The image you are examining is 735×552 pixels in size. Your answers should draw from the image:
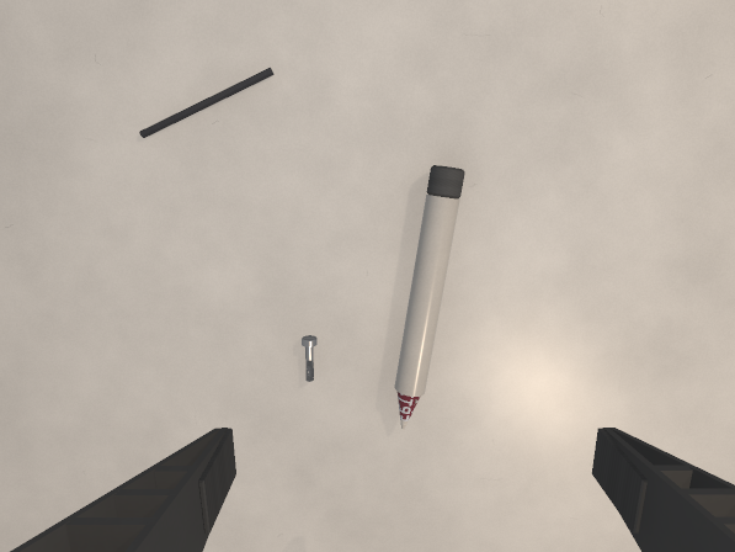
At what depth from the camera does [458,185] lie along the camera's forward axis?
0.184 metres

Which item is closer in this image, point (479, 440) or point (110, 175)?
point (110, 175)

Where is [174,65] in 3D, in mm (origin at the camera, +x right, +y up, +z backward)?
(-84, 91, -188)

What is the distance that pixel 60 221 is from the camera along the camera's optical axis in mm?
204

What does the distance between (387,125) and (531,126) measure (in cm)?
6.4

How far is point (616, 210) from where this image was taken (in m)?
0.198

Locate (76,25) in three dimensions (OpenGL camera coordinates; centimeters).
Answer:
(-12.4, 10.7, -18.6)

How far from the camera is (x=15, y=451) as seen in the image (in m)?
0.232

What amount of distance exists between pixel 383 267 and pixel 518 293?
6.7 cm

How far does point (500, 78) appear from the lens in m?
0.187

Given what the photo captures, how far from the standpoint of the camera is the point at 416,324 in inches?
7.76

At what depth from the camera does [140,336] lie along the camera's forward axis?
0.710 ft

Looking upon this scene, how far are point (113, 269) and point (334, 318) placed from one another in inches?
4.26

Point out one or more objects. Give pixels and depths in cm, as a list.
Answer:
- marker [427,286]: 19.3 cm
- bolt [309,355]: 21.1 cm

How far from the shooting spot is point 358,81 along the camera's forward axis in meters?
0.188
